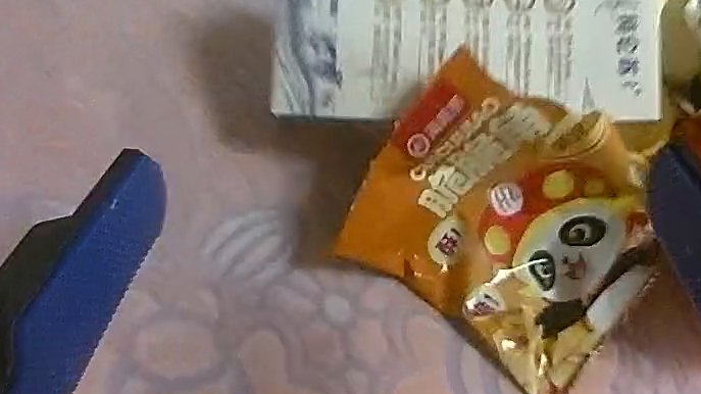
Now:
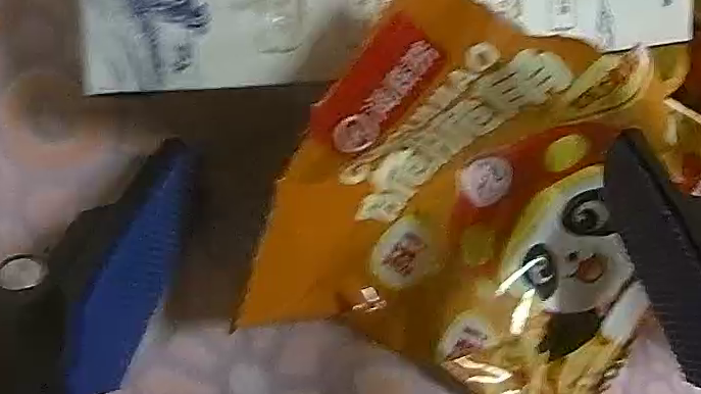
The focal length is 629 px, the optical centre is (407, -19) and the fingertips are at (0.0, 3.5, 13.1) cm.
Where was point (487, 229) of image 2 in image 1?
[505, 231]
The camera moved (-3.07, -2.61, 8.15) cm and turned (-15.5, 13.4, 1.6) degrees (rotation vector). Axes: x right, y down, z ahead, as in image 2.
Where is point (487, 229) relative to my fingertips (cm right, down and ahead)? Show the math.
Match in image 1: (505, 231)
Lens distortion: large, but it mostly cancels out here
With the camera's turn undone = (505, 231) rotated by (15.5, -13.4, -1.6) degrees = (359, 46)
Disparity in y = 46 - 229 = -183 px
Pixels from centre = 46 - (-19) = 65 px
Depth = (focal length · move down - pixels from centre · move ahead) / disparity = (629 · (-2.61) - 65 · 8.15) / (-183) = (-1641.69 - 529.75) / (-183) = -2171.44 / (-183) = 11.9 cm
Right of the camera ≈ 1.6 cm
Down from the camera ≈ 5.0 cm
From the fingertips = (right, down, depth) - fingertips = (1.6, 5.0, 11.9) - (0.0, 3.5, 13.1) = (1.6, 1.5, -1.2) cm
Between the fingers? maybe
